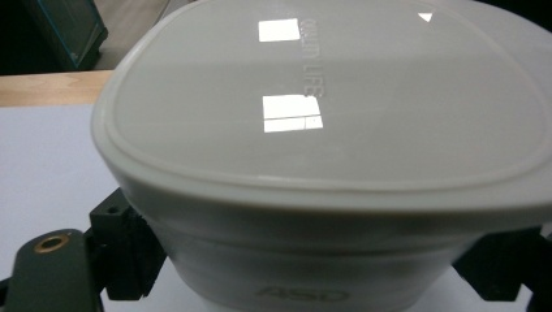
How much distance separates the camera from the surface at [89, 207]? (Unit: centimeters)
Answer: 16.6
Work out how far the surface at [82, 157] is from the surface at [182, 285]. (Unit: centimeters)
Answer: 12.4
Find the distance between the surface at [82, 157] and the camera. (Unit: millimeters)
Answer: 194
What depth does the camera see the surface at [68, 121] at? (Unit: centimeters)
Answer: 22.2
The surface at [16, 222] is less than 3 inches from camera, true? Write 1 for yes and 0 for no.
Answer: 0
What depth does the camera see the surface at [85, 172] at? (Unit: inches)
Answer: 7.3
